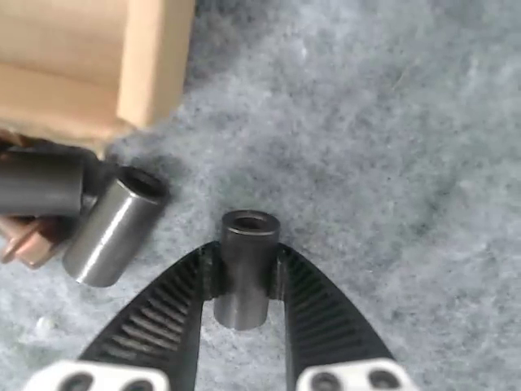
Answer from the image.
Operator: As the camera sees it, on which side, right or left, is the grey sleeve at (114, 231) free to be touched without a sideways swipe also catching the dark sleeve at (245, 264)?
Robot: left
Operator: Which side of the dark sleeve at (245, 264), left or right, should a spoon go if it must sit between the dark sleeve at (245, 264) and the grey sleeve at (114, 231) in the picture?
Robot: left
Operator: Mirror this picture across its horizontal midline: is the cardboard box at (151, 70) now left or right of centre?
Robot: left
